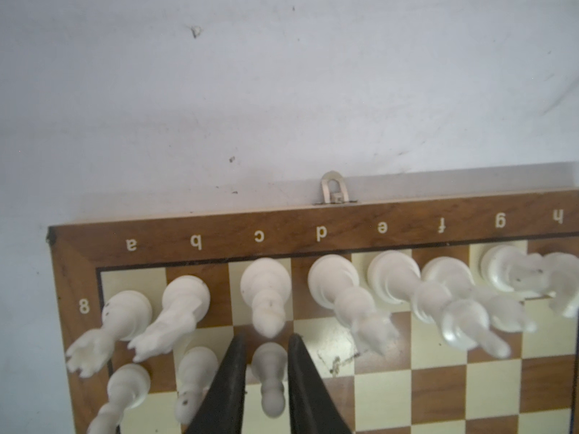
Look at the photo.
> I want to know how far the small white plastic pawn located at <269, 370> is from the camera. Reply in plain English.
The depth is 9.7 cm.
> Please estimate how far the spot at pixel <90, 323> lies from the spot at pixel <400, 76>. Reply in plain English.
About 16.7 cm, straight-line.
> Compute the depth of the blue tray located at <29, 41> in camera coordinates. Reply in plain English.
I can't tell, because I don't see any blue tray.
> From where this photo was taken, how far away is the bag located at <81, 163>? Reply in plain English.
I can't tell, because I don't see any bag.
